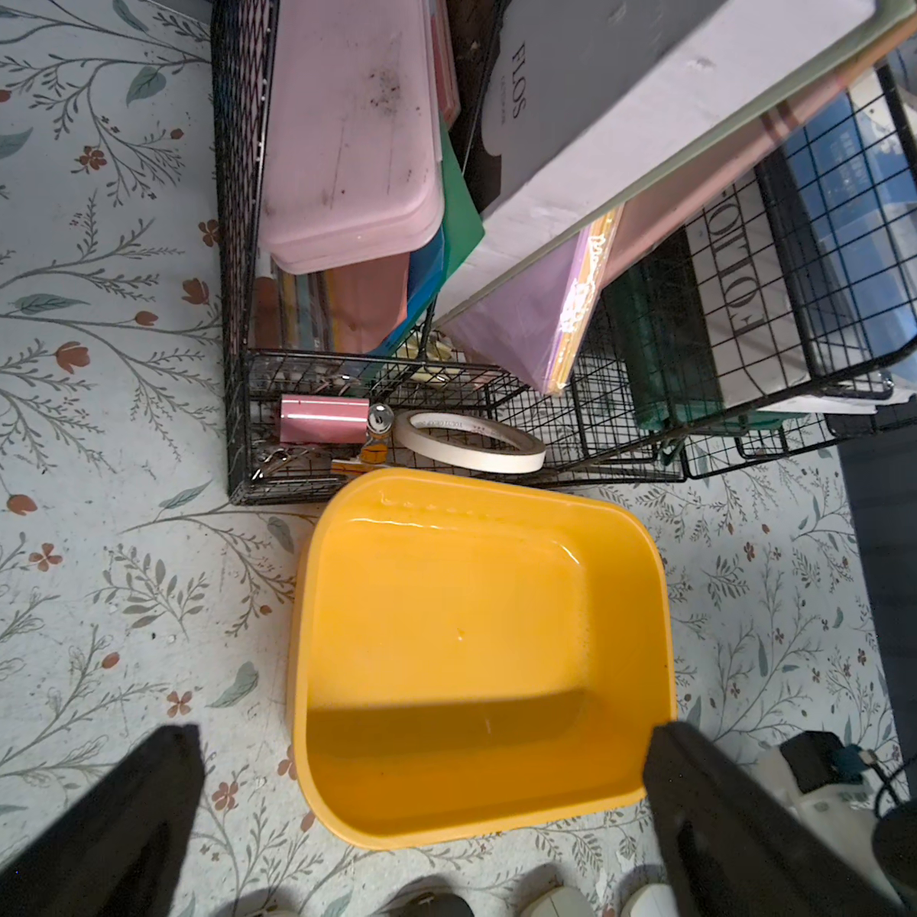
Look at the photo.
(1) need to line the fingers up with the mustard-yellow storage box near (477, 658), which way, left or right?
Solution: right
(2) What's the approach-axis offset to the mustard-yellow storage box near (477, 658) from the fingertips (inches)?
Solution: 7.1 in
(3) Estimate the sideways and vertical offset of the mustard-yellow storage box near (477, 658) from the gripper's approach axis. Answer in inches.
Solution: right by 1.6 in; down by 6.8 in
